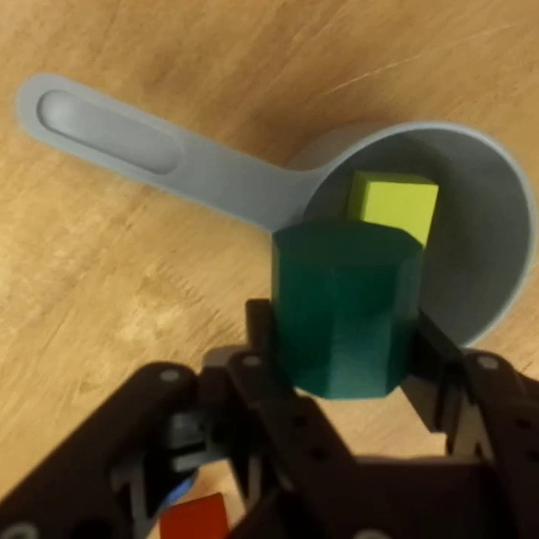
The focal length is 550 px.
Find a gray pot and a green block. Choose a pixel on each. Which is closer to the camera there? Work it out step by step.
Gray pot: at (525, 217), depth ≈ 17.9 cm
Green block: at (347, 311), depth ≈ 13.3 cm
Compare the depths: 13.3 < 17.9
Answer: green block
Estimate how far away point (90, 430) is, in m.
0.100
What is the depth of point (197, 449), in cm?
11.9
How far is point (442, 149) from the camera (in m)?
0.199
